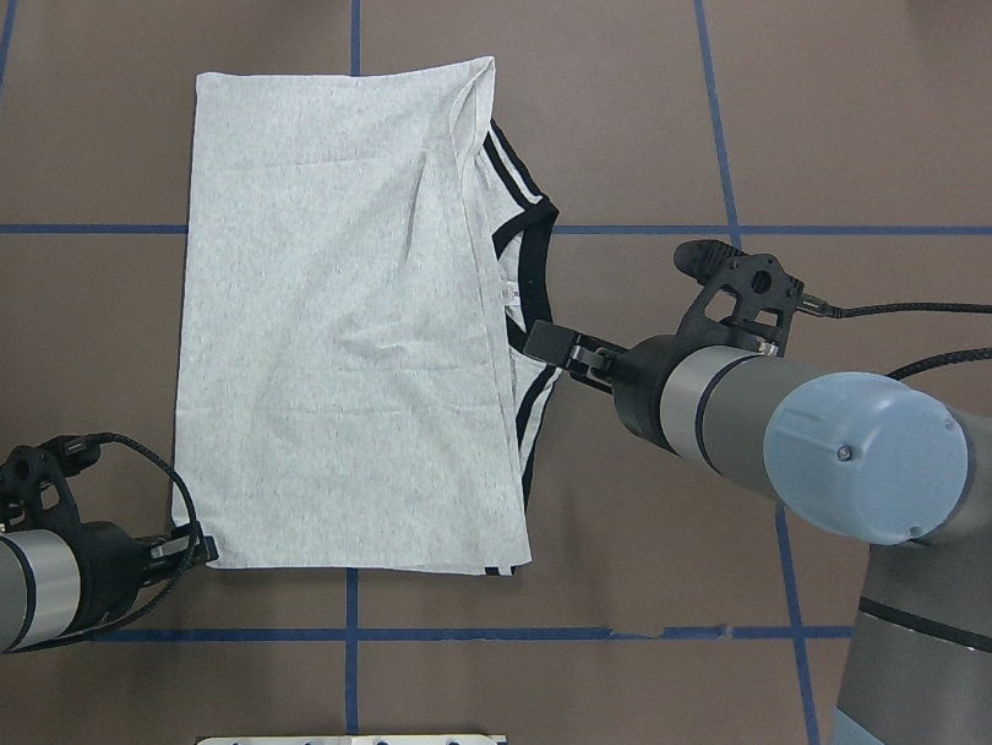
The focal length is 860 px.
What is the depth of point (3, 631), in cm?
52.5
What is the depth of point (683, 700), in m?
0.739
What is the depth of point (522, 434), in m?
0.814
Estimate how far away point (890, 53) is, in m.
0.983
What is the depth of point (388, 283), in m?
0.869
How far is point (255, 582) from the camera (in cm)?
76.9
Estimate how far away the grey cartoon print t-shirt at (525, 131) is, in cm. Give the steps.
Real size ≈ 18.1 cm
Endpoints: (491, 56), (559, 206)
Size in the image = √((559 − 491)² + (206 − 56)²) = 165 px
Distance from the camera = focal length × real size ÷ size in the image = 860 × 18.1 ÷ 165 = 94.3 cm
